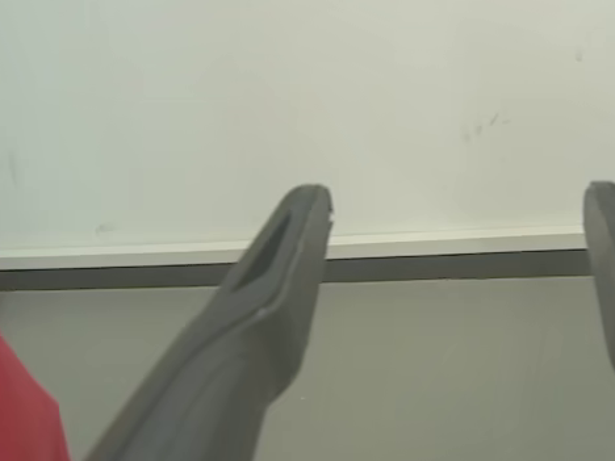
Q1. distance from camera to pixel (x=95, y=183)? Roughly is fine. Reply in plain English.
A1. Maybe 82 centimeters.

Q2. At what distance from the camera does pixel (x=130, y=326) appear? Roughly is fine. Reply in plain English.
A2. It's roughly 87 centimeters from the lens.

Q3. Compute the depth of pixel (x=7, y=209) in camera coordinates. Roughly is fine. Reply in plain English.
A3. I'd estimate 90 centimeters.

Q4. Find the distance between pixel (x=429, y=382) and the camera. Roughly is fine. Reply in plain English.
A4. About 65 centimeters.

Q5. Need depth of pixel (x=362, y=87) from the camera. Roughly is fine. Reply in plain English.
A5. Around 63 centimeters.

